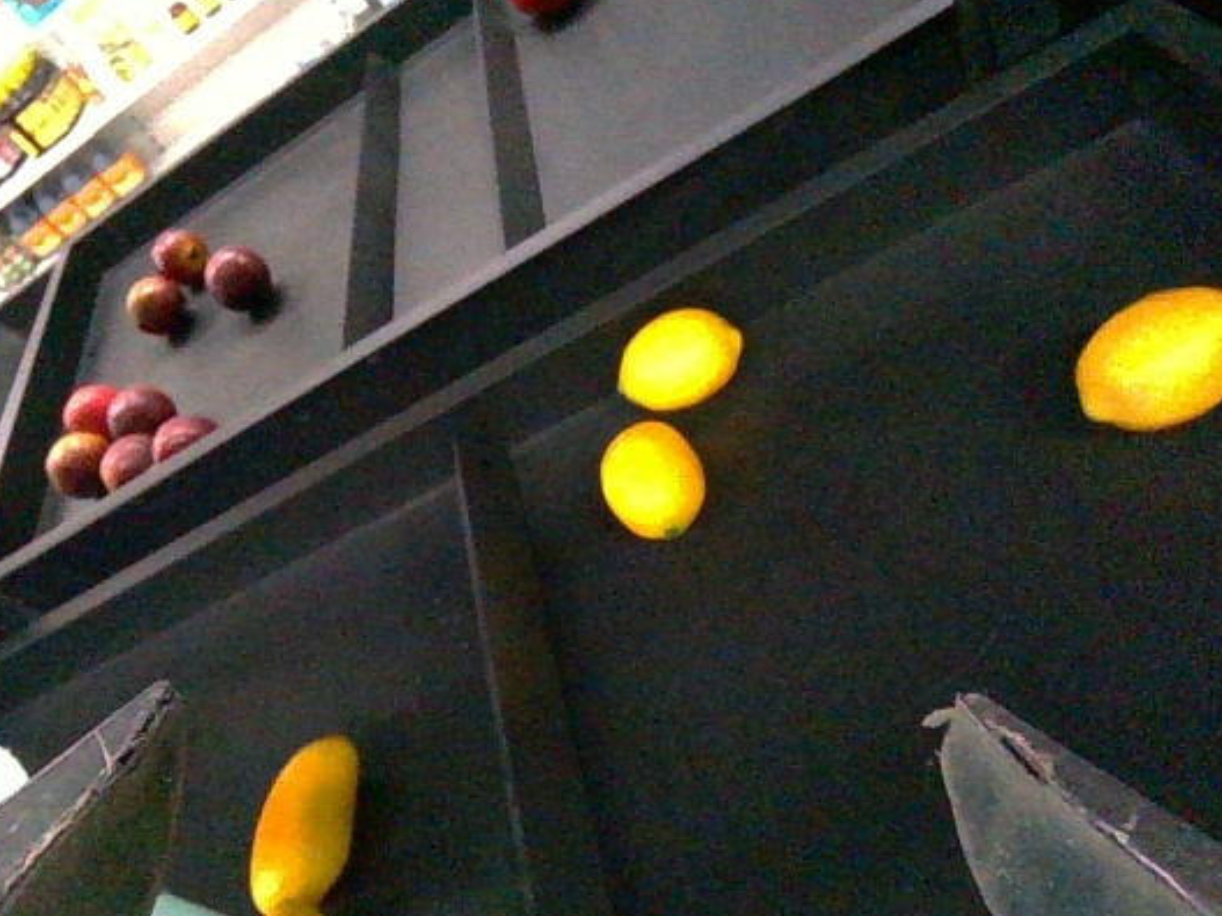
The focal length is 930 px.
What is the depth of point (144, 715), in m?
0.091
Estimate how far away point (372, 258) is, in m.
1.016
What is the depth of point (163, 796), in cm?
9.4
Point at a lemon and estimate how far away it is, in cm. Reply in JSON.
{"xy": [1153, 367], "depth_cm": 46.6}
